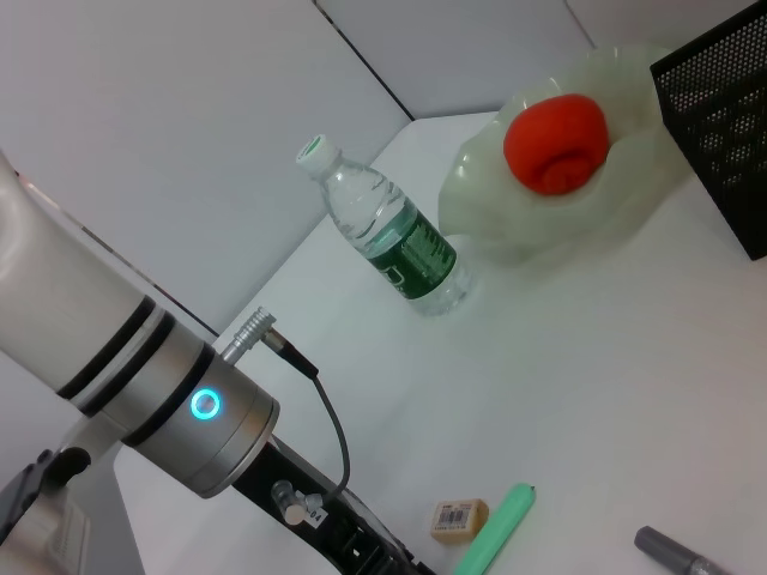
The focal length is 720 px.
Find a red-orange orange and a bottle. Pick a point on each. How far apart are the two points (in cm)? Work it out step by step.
Red-orange orange: pixel (556, 145), depth ≈ 59.1 cm
Bottle: pixel (396, 234), depth ≈ 57.6 cm
Difference across the image ≈ 14.9 cm
Depth difference = 59.1 - 57.6 = 1.5 cm
Distance = √(difference across the image² + depth difference²) = √(14.9² + 1.5²) = 15.0 cm
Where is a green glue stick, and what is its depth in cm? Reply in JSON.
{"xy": [494, 545], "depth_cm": 40.6}
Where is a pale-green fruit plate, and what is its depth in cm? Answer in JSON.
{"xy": [620, 200], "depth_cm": 54.4}
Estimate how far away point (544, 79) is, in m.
0.67
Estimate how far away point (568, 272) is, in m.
0.54
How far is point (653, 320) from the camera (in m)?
0.45
